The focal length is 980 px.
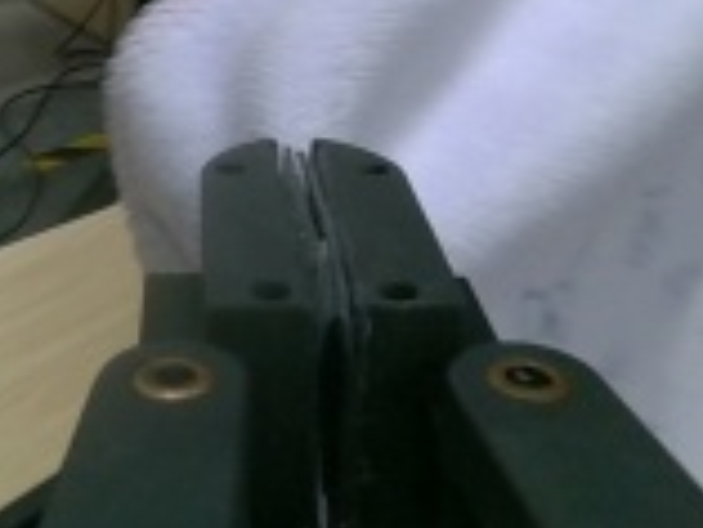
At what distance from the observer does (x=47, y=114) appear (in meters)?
1.89

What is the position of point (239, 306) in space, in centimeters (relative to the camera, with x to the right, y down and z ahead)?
(-0.9, 0.3, 7.9)

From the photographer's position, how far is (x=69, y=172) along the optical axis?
1758 millimetres

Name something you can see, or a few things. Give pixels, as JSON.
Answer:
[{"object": "towel", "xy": [638, 96]}]

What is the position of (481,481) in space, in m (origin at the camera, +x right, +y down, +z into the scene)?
(0.008, 0.014, 0.068)

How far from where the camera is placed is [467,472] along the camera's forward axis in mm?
70

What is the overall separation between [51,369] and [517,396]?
419mm

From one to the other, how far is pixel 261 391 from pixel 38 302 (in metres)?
0.44

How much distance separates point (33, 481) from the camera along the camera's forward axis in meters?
0.41

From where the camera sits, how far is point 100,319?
493mm

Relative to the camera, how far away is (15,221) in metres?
1.61

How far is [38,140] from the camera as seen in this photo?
5.925ft

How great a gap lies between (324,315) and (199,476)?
26 millimetres

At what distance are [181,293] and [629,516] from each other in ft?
0.14

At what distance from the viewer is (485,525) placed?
67 millimetres
